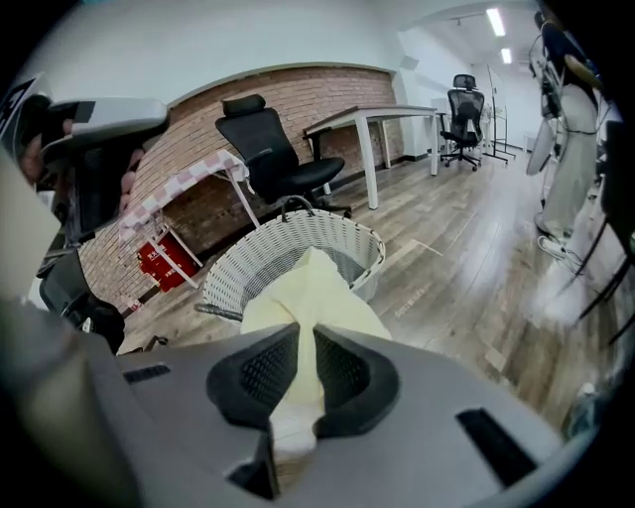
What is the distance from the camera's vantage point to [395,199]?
3.591ft

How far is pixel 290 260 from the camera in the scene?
549 mm

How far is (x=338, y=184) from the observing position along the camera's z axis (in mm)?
1649

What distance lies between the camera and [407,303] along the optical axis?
0.505 metres

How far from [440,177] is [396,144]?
36.67 inches

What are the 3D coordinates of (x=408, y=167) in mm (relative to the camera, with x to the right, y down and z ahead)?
(1340, -1174, 1640)

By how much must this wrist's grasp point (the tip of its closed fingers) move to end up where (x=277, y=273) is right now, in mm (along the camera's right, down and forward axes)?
(-110, 18, 444)

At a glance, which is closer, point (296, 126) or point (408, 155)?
point (296, 126)

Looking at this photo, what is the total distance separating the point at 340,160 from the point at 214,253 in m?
1.431

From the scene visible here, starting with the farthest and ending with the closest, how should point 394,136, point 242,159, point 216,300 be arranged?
point 394,136
point 242,159
point 216,300

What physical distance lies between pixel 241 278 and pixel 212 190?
1155 millimetres

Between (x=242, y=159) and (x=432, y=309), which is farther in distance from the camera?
(x=242, y=159)

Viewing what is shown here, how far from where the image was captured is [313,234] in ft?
1.573

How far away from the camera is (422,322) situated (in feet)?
1.410

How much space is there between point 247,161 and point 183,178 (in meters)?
0.366

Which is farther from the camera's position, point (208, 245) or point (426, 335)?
point (208, 245)

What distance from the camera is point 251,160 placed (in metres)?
0.620

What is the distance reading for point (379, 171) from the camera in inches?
69.58

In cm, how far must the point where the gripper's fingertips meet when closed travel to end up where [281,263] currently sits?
45.2

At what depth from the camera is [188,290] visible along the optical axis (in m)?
1.091

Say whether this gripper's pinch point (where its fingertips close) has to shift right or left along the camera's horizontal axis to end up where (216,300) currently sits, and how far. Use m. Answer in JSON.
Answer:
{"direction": "left", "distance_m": 0.233}

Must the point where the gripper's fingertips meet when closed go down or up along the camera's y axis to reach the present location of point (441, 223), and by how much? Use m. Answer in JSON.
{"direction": "up", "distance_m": 0.241}

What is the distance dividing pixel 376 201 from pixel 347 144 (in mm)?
947

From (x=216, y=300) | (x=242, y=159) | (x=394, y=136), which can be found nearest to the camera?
(x=216, y=300)

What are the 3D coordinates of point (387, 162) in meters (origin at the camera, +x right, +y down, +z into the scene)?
(1.073, -1.257, 1.725)

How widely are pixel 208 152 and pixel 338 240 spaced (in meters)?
1.361

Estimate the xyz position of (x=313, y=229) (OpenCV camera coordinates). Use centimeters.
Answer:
(1.3, -7.7, 46.6)
